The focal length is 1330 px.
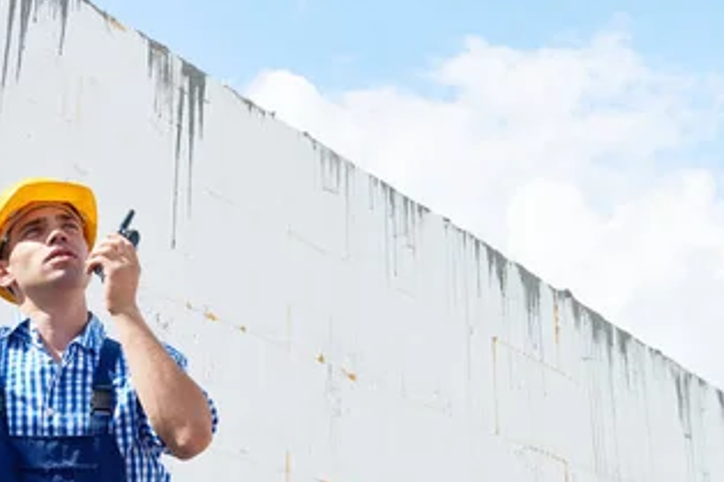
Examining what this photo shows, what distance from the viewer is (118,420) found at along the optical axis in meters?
2.10

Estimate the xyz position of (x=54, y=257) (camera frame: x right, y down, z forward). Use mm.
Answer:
(-533, 28, 2281)

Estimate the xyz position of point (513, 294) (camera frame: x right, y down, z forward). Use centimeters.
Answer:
(74, 26, 663)

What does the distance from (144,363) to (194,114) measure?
2.83 metres

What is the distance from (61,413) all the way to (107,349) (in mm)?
176

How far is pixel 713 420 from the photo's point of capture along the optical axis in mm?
8459

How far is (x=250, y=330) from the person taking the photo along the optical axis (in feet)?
15.5

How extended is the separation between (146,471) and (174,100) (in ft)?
8.81

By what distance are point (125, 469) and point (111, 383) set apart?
139mm

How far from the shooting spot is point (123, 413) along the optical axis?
210cm

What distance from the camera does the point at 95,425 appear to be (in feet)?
6.75

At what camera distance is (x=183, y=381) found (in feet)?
6.69

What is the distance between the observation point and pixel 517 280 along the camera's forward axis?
22.0 feet

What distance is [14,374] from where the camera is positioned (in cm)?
213

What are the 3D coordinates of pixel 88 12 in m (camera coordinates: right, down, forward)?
(-0.90, -0.75, 4.33)

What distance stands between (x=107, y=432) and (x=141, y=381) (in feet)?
0.36

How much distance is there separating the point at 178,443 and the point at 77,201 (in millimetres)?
591

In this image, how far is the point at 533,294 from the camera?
684 cm
